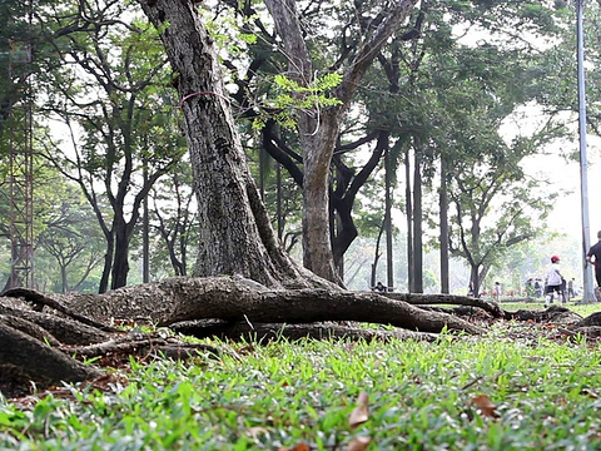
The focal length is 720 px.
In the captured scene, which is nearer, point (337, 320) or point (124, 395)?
point (124, 395)

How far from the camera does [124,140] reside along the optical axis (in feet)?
75.6

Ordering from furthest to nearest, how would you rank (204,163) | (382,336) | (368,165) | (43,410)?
(368,165) → (204,163) → (382,336) → (43,410)

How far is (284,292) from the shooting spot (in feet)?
19.2

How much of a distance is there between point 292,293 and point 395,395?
11.0 feet

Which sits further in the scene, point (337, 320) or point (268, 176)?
point (268, 176)

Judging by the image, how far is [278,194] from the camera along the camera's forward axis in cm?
2512

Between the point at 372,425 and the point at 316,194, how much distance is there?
36.2 feet

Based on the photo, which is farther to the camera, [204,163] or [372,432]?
[204,163]

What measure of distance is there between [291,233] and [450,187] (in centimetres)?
719

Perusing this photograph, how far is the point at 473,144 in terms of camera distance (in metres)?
21.7

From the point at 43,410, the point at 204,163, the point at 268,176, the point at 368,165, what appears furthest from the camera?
the point at 268,176

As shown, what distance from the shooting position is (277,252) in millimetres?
7507

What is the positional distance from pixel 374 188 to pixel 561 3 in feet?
52.7

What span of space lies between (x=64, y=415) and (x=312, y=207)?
1082cm

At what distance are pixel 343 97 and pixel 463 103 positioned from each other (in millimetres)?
10860

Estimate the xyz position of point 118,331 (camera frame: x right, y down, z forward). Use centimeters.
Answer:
(-115, 67, 450)

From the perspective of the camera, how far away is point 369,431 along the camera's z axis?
205 cm

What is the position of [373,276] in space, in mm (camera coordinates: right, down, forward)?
(3545, 2455, 34631)

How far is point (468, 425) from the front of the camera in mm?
2120

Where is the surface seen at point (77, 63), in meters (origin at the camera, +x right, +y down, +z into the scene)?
(-6.85, -4.97, 21.91)

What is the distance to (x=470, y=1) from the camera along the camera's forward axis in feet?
67.5

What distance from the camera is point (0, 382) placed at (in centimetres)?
323
